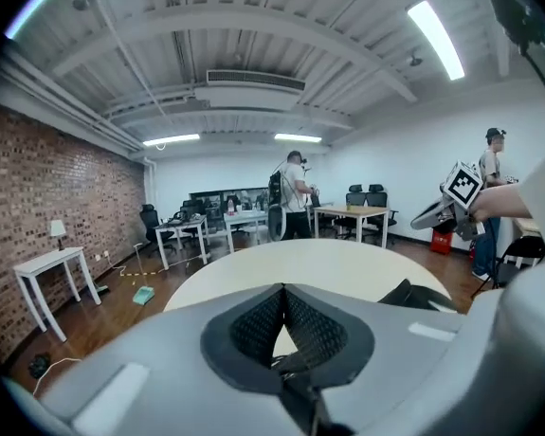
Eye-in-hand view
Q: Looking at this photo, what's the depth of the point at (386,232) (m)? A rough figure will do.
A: About 2.0 m
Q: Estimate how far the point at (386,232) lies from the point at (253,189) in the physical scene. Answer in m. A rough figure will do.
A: About 3.7 m
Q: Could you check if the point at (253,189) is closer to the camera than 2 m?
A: Nope
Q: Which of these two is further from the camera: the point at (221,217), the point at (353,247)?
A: The point at (221,217)
